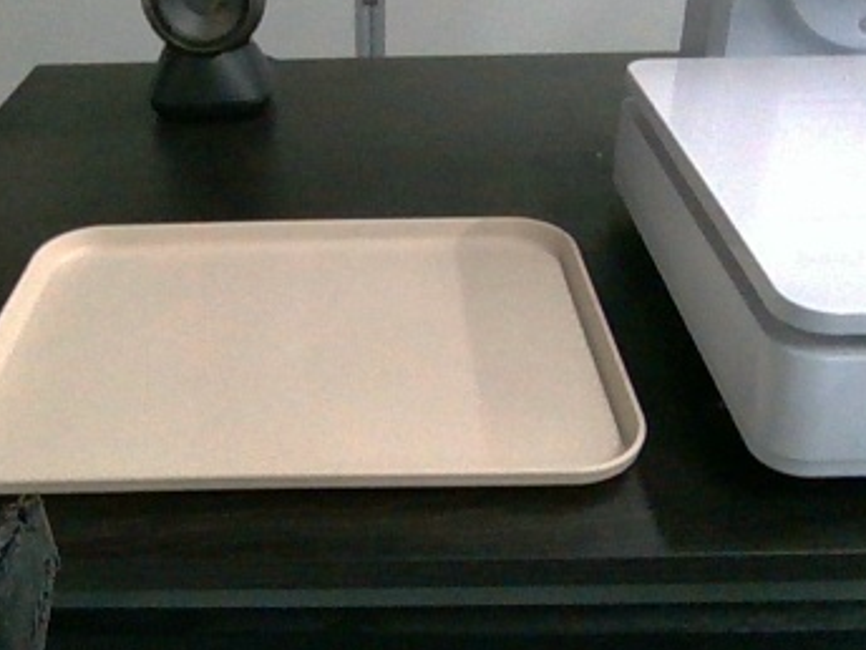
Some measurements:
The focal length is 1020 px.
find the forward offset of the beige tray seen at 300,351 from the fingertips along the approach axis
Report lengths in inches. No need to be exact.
13 inches.
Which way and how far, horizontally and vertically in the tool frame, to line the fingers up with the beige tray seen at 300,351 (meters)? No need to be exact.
Left: 0.04 meters / down: 0.21 meters.
